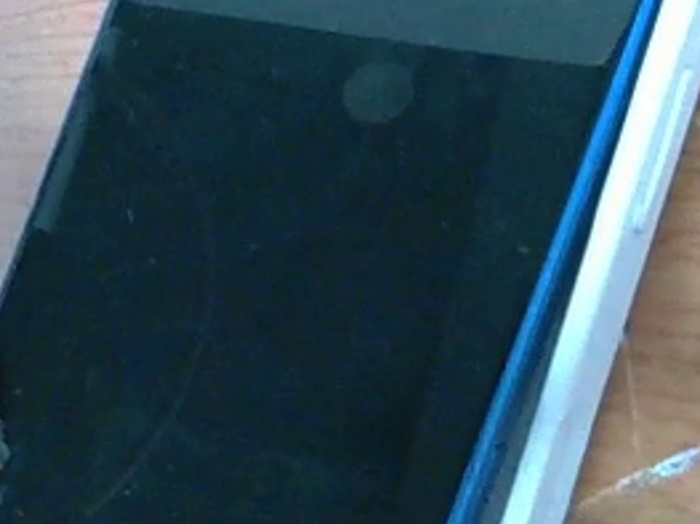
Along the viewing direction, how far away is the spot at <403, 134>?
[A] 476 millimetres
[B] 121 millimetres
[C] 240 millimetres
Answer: [B]
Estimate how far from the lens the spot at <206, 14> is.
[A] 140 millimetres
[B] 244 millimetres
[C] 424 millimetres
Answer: [A]
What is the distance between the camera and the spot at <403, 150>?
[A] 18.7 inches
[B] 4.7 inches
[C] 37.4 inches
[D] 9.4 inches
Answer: [B]
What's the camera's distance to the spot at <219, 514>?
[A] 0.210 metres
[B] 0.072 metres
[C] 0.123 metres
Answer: [C]
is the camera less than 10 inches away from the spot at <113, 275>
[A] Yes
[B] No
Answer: [A]
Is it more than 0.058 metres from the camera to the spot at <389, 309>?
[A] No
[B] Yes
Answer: [B]
